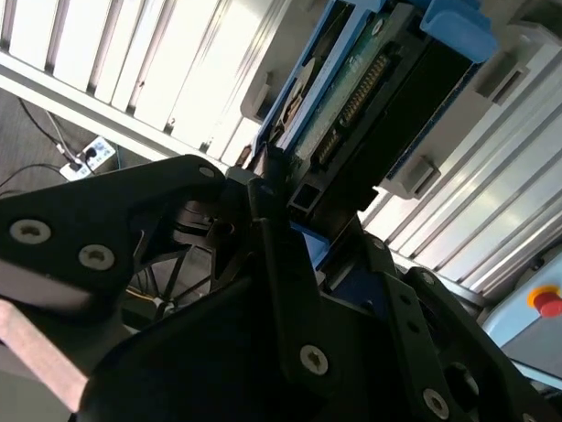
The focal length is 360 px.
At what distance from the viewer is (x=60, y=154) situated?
4.244 feet

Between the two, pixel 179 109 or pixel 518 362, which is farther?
pixel 518 362

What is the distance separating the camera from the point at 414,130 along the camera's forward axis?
0.334 ft

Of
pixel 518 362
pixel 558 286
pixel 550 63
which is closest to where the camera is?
pixel 550 63

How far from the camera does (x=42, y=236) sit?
0.217 ft

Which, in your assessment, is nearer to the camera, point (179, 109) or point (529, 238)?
point (179, 109)

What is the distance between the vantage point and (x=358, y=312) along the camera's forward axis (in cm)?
9.1

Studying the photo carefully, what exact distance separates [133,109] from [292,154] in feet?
0.914

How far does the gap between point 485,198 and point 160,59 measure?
0.368 meters

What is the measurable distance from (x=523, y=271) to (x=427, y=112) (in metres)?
0.455

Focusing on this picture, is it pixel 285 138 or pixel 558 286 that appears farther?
pixel 558 286

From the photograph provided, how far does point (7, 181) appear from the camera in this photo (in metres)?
1.362

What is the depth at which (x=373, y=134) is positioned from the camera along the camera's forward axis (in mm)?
104

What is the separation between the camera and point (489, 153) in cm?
37.3

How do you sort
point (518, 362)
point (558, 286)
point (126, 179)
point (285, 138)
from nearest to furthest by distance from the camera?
point (126, 179) → point (285, 138) → point (558, 286) → point (518, 362)

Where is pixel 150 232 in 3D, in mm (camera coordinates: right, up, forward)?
(-34, -5, 94)

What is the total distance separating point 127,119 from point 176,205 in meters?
0.304

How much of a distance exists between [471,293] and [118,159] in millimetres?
1195

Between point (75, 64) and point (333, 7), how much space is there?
0.278 m

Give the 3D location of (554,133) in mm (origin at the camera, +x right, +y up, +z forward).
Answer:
(273, 78, 360)

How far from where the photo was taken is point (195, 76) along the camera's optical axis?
1.112 feet

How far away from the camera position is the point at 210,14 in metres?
0.310

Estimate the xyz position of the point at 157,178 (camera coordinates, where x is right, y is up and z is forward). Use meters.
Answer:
(-0.033, 0.008, 0.096)
